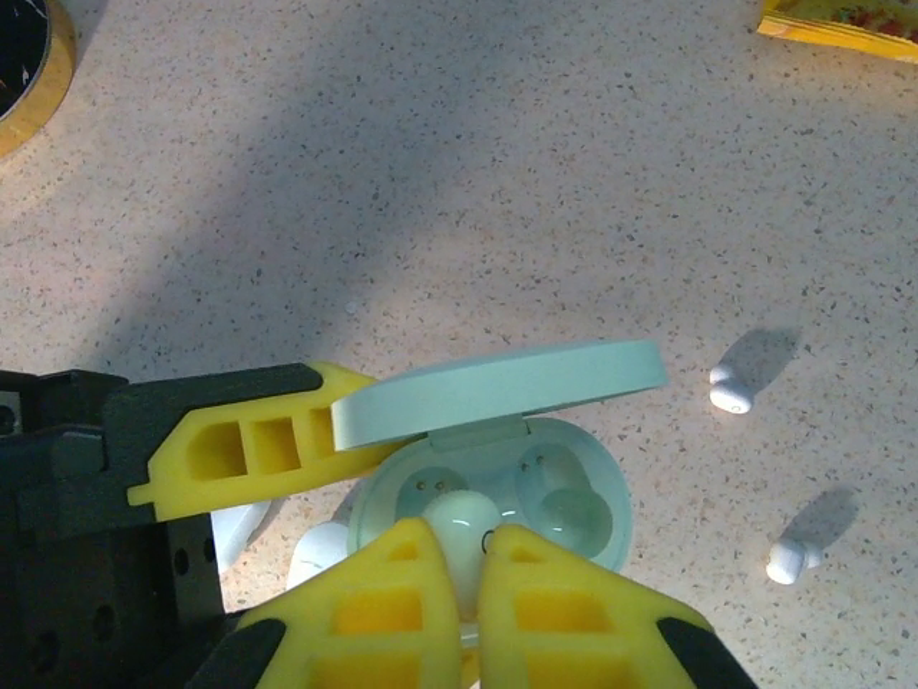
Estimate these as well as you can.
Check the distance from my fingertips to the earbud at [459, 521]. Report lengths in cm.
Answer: Measured from the fingertips, the earbud at [459, 521] is 1.0 centimeters away.
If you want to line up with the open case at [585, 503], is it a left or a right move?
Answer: Relative to the end effector, the open case at [585, 503] falls on the right.
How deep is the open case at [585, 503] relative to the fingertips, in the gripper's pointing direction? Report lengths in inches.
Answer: The fingertips would come level with the open case at [585, 503] after a forward move of 0.8 inches.
